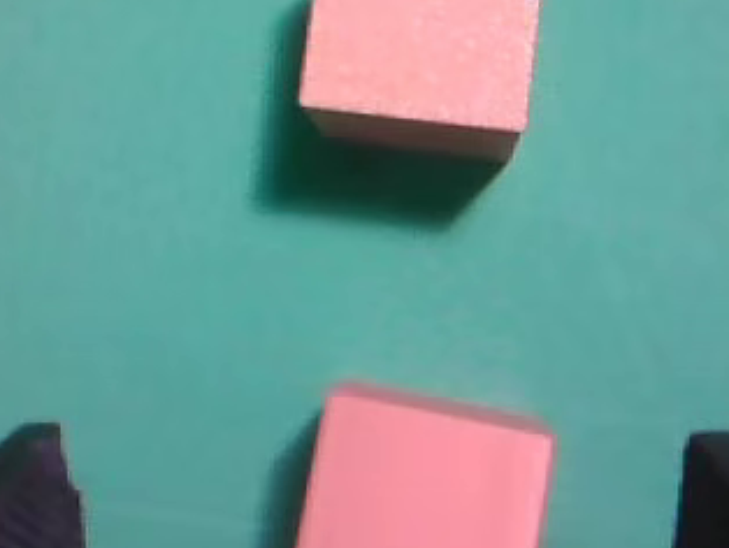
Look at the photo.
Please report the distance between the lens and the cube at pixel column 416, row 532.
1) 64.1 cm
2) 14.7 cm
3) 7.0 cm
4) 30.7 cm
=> 2)
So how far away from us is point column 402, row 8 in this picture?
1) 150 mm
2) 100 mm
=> 1)
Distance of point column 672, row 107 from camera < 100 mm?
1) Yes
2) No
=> 2)
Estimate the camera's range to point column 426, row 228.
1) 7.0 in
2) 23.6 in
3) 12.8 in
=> 1)
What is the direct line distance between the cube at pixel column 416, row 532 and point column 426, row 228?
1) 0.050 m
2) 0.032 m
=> 1)
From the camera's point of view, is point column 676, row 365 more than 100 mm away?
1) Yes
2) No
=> 1)
